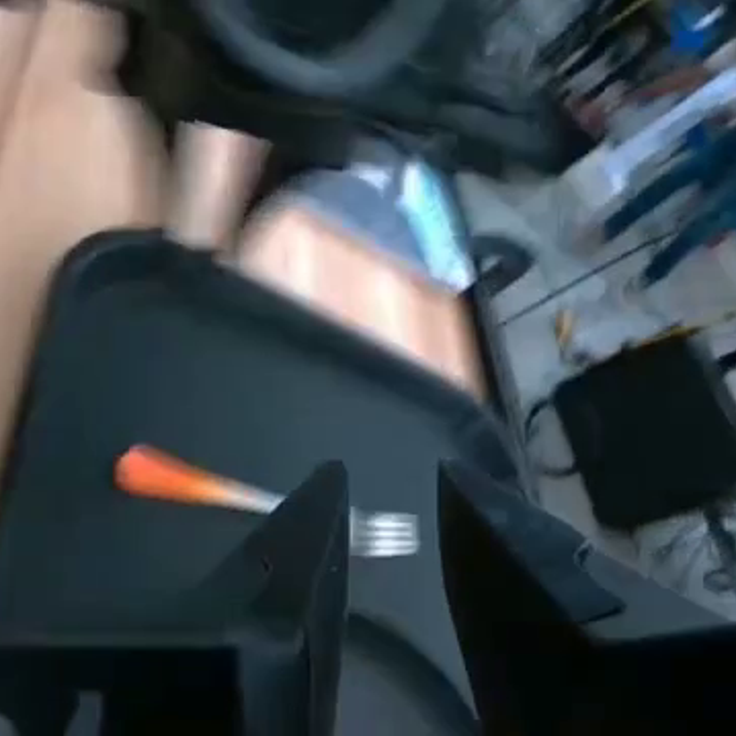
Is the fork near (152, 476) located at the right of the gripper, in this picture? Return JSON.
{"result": false}

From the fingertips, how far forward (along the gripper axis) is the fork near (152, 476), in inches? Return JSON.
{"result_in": 6.7}

